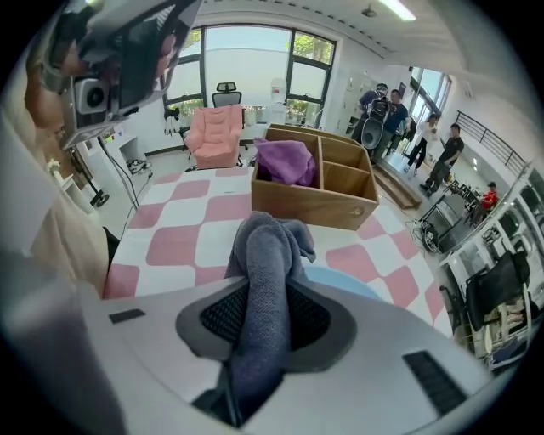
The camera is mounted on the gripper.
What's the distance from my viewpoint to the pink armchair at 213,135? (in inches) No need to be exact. 55 in
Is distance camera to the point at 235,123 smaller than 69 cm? no
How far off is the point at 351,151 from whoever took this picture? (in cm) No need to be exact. 20 cm
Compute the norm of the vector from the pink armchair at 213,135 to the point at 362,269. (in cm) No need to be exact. 184 cm
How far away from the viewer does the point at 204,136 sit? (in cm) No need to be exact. 136 cm
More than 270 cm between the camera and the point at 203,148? no
